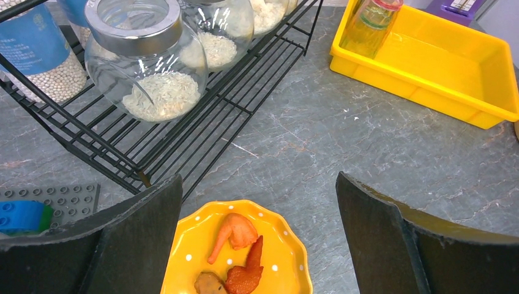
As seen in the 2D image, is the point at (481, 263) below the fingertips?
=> yes
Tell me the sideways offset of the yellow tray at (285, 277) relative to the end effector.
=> 30 mm to the right
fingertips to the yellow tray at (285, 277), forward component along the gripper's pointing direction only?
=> about 8 mm
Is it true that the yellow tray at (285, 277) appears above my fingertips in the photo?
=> no
